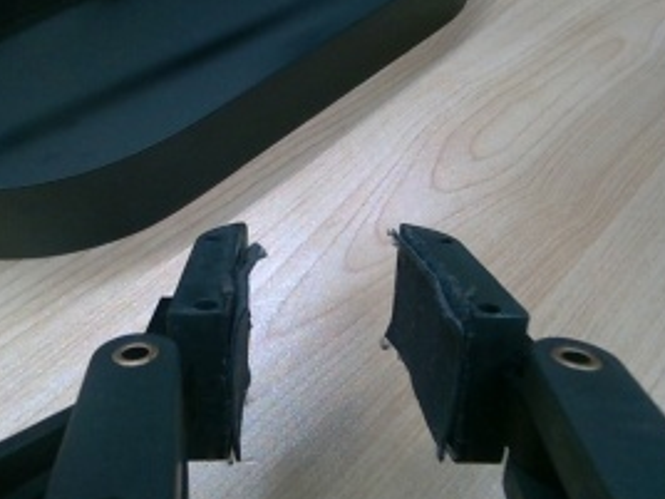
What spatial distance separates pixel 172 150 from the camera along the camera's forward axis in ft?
0.51

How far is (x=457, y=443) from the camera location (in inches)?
3.24

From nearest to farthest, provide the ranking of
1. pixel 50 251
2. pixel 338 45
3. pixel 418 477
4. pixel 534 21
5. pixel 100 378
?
pixel 100 378 → pixel 418 477 → pixel 50 251 → pixel 338 45 → pixel 534 21

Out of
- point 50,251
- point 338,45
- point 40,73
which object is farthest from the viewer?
point 40,73

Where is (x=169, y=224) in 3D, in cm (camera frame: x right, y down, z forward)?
(-5.3, -0.8, 16.9)

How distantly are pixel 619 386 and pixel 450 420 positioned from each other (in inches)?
0.92

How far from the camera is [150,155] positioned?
0.15m

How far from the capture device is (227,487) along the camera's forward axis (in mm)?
122

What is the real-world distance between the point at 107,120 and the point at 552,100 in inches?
6.66

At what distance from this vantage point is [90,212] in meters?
0.15

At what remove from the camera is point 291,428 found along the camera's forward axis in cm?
13.2

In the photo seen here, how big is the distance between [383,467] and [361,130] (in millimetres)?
119

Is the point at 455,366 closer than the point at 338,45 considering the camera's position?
Yes

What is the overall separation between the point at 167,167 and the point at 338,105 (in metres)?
0.08

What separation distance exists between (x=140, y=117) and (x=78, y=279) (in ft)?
0.24

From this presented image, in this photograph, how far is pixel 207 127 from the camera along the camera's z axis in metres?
0.16

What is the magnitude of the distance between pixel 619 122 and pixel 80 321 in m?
0.20

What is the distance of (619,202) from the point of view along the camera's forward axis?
0.18 meters

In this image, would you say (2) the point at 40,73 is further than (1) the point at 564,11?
No

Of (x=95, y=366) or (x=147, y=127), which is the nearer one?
(x=95, y=366)

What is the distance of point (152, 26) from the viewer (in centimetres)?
23.8

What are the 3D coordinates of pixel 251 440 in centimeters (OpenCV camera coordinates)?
(-2.0, 4.6, 13.0)

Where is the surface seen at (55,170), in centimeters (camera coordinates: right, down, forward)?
(-9.8, -2.8, 17.9)
